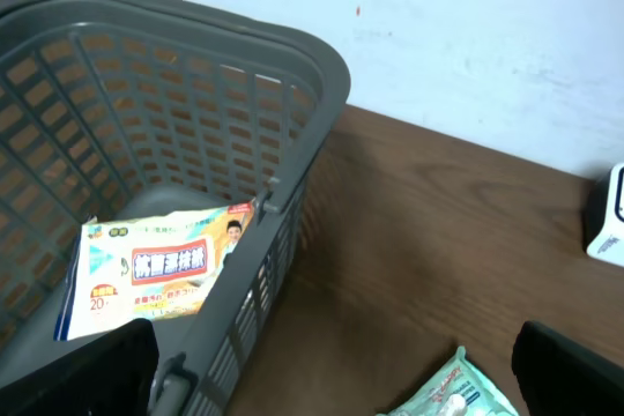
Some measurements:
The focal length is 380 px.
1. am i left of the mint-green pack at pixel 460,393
Yes
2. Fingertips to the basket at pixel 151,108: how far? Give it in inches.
15 in
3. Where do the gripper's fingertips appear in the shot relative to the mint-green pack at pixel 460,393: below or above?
Above
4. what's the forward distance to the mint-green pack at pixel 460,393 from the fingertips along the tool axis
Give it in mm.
186 mm
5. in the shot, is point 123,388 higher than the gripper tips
No
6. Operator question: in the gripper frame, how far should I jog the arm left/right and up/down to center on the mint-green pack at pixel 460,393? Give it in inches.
Right 5 in / down 10 in
